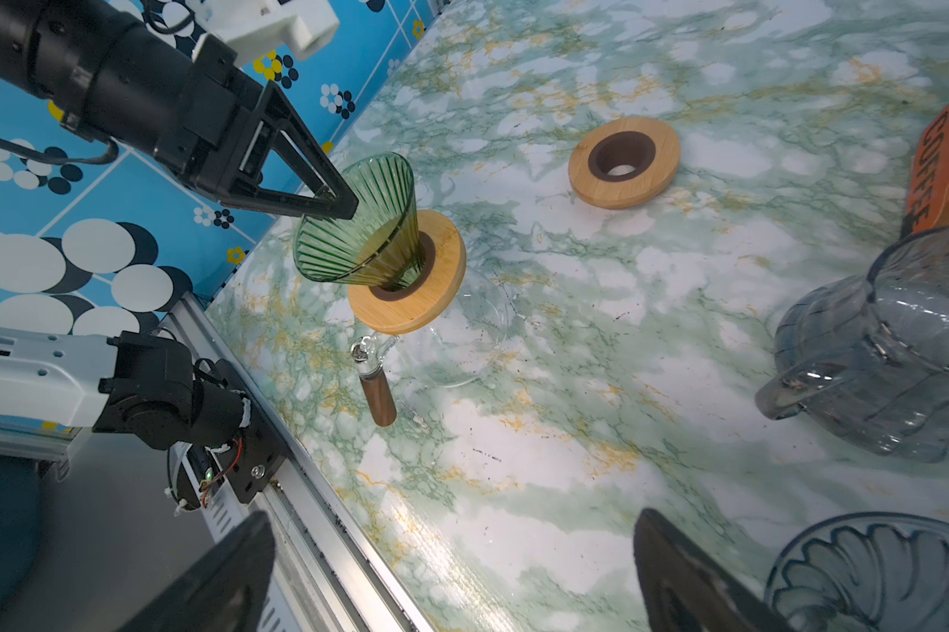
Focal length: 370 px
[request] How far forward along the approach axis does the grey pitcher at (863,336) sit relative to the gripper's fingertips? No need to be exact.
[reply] Still 0.10m.
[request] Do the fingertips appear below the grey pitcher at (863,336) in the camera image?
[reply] Yes.
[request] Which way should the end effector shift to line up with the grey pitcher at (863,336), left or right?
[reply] Going by the photo, right.
